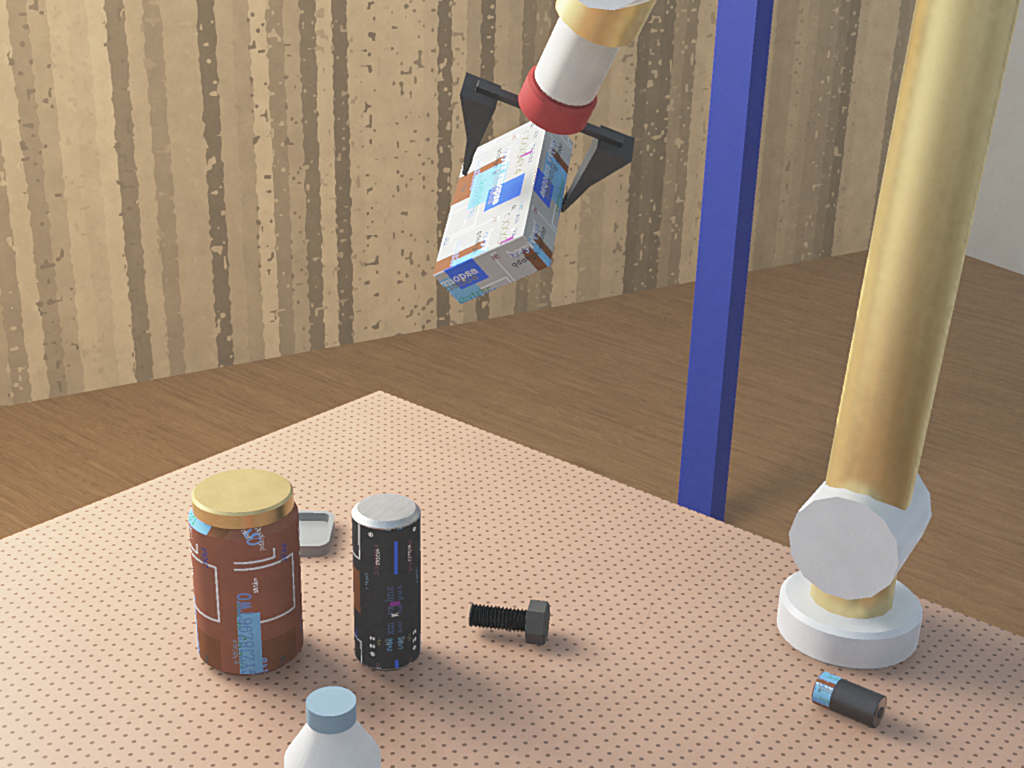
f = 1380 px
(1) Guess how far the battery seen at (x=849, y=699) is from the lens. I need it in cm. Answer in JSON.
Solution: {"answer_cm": 103.3}
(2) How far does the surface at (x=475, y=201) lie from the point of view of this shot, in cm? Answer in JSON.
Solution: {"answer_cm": 119.5}
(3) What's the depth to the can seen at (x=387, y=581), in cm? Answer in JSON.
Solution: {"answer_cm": 105.1}
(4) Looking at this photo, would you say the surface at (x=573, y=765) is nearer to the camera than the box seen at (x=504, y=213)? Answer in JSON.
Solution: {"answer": true}
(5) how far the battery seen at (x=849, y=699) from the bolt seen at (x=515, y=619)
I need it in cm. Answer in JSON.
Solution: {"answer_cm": 27.0}
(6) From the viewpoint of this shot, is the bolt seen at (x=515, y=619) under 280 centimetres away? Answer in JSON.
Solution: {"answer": true}
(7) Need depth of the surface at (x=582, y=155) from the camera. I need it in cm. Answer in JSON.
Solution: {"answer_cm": 416.8}
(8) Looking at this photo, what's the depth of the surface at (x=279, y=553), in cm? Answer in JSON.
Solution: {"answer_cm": 104.3}
